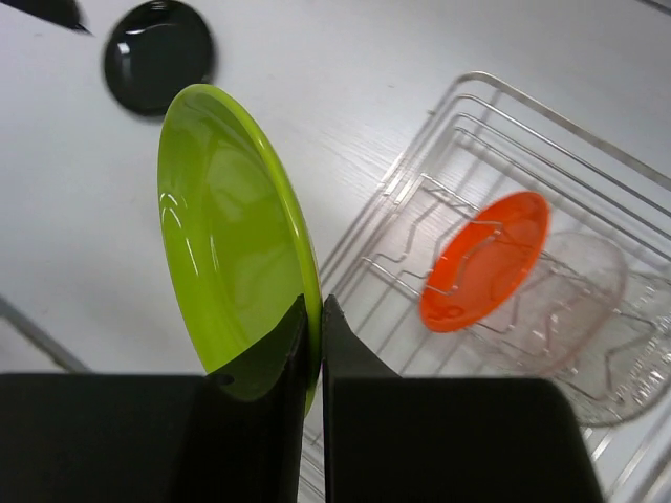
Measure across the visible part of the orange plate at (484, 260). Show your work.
Real size ≈ 14.4 cm
Opposite edges: (425, 323), (546, 202)
Apparent size = √((546 - 425)² + (323 - 202)²) = 171 px
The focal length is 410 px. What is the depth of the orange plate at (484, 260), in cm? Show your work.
Distance = focal length · real size / apparent size = 410 · 14.4 / 171 = 34.5 cm
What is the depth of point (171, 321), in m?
0.49
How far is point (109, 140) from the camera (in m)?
0.52
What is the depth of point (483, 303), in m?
0.32
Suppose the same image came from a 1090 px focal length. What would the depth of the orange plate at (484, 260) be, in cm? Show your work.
Distance = focal length · real size / apparent size = 1090 · 14.4 / 171 = 91.8 cm
